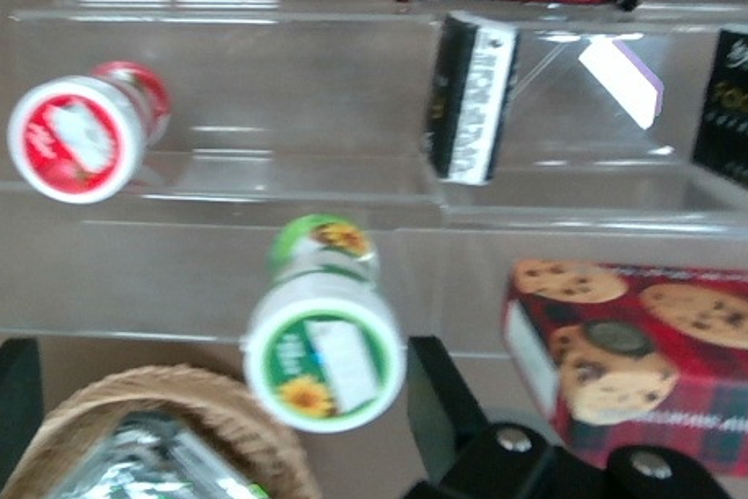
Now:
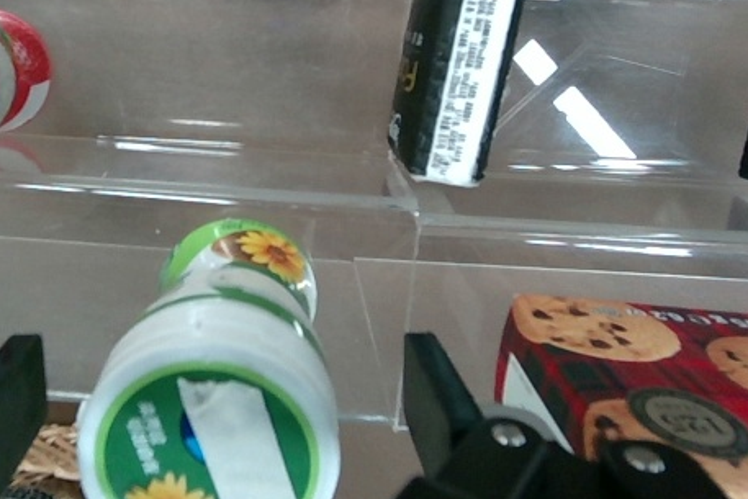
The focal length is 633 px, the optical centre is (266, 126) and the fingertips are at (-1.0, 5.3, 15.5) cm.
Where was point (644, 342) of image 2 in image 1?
[598, 290]
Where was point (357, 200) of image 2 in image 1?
[401, 197]
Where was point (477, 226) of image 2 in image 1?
[488, 213]
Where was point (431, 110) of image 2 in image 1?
[452, 134]
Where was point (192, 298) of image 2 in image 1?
[306, 273]
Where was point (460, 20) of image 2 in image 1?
[470, 71]
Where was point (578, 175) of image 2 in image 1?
[567, 166]
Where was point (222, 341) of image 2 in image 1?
[330, 298]
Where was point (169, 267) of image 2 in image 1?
[280, 250]
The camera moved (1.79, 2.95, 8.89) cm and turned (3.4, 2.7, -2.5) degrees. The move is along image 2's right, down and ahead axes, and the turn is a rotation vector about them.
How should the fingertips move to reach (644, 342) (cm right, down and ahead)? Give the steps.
Same point in image 1: (598, 290)
Lens distortion: small
With the camera's turn undone = (598, 290) rotated by (-3.4, -2.7, 2.5) degrees = (558, 340)
Parallax in x = 558 - 644 = -86 px
Pixels from centre = 558 - 266 = 292 px
Depth = (focal length * move right - pixels from centre * move ahead) / parallax = (633 * 1.79 - 292 * 8.89) / (-86) = (1133.07 - 2595.88) / (-86) = -1462.81 / (-86) = 17.0 cm
Right of the camera = (x - centre x) * depth / focal length = (644 - 266) * 17.0 / 633 = 10.2 cm
Down from the camera = (y - centre y) * depth / focal length = (342 - 126) * 17.0 / 633 = 5.8 cm
Offset = (right, down, depth) - fingertips = (10.2, 5.8, 17.0) - (-1.0, 5.3, 15.5) = (11.2, 0.5, 1.5) cm
Is that point where the fingertips would close? no
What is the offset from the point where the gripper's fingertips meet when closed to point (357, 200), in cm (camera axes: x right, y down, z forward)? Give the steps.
Same point in image 1: (401, 197)
Lens distortion: small
With the camera's turn undone = (401, 197) rotated by (-3.4, -2.7, 2.5) degrees = (367, 240)
Parallax in y = 240 - 200 = 40 px
Pixels from centre = 240 - 126 = 114 px
Depth = (focal length * move down - pixels from centre * move ahead) / parallax = (633 * 2.95 - 114 * 8.89) / 40 = (1867.35 - 1013.46) / 40 = 853.89 / 40 = 21.3 cm
Right of the camera = (x - centre x) * depth / focal length = (357 - 266) * 21.3 / 633 = 3.1 cm
Down from the camera = (y - centre y) * depth / focal length = (200 - 126) * 21.3 / 633 = 2.5 cm
Offset = (right, down, depth) - fingertips = (3.1, 2.5, 21.3) - (-1.0, 5.3, 15.5) = (4.1, -2.8, 5.8) cm
Is that point where the fingertips would close? no
